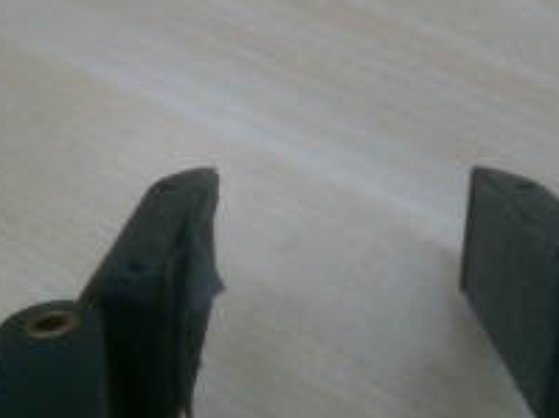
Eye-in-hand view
**Question:** If I'm looking through this camera, how far away is the point at (321, 335)? Use a full sentence.
**Answer:** Along the camera's viewing axis, the point at (321, 335) is 12.2 centimeters out.

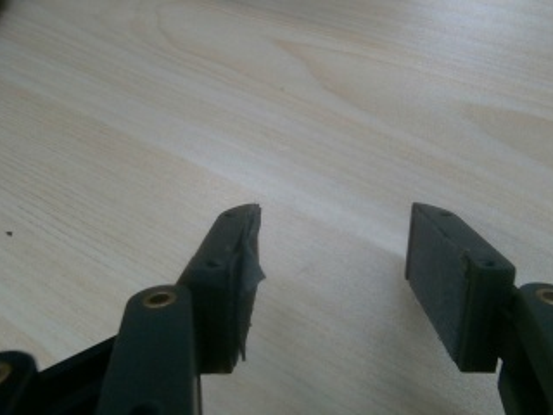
**Question:** If I'm looking through this camera, how far away is the point at (495, 334)? Use a full sentence.
**Answer:** Along the camera's viewing axis, the point at (495, 334) is 6.8 centimeters out.

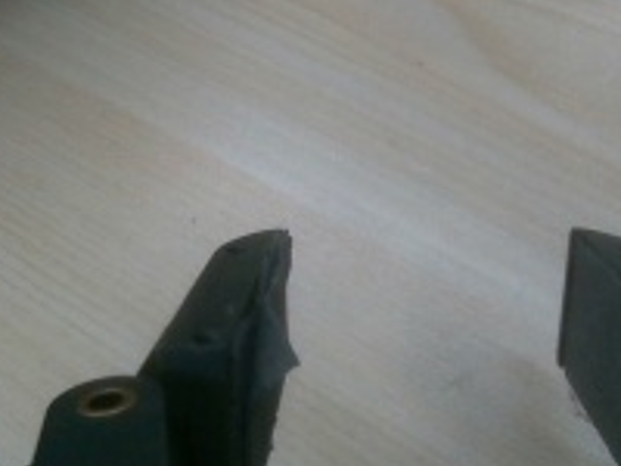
**Question:** If I'm looking through this camera, how far away is the point at (355, 386)? Use a full sentence.
**Answer:** Along the camera's viewing axis, the point at (355, 386) is 13.7 centimeters out.

